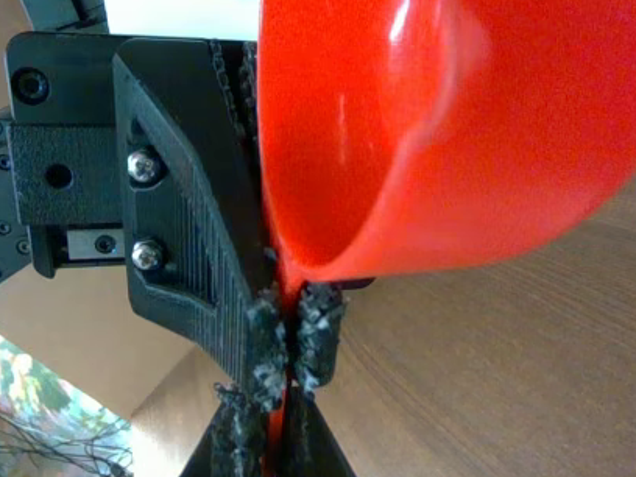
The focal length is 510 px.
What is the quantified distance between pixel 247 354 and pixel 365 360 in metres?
0.558

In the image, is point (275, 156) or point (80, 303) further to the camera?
point (80, 303)

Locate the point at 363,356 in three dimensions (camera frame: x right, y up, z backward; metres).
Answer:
(0.054, -0.141, -0.618)

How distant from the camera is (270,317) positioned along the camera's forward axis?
0.069m

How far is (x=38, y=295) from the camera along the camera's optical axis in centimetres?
81.1

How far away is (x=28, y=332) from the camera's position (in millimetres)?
817

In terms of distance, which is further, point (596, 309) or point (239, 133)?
point (596, 309)

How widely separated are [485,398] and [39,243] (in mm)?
430

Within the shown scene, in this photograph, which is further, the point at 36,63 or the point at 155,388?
the point at 155,388

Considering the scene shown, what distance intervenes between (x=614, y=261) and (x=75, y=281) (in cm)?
76.8

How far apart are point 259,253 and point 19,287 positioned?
2.858 feet

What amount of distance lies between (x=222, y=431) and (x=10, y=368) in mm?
2391

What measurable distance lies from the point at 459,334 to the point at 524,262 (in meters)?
0.102

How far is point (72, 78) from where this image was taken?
0.112 m

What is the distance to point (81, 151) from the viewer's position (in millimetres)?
124

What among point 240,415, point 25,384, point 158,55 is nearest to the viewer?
point 240,415

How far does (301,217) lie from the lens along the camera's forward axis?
0.074 meters

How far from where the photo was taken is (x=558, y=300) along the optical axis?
49.0 cm

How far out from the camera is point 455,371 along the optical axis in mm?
513

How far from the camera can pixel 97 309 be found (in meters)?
0.856

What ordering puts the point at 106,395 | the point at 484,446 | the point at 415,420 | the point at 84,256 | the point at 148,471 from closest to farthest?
the point at 84,256 → the point at 484,446 → the point at 415,420 → the point at 148,471 → the point at 106,395

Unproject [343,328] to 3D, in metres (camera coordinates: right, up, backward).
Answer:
(0.033, -0.119, -0.681)

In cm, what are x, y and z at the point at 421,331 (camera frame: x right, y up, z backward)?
(11.5, -10.4, -58.2)
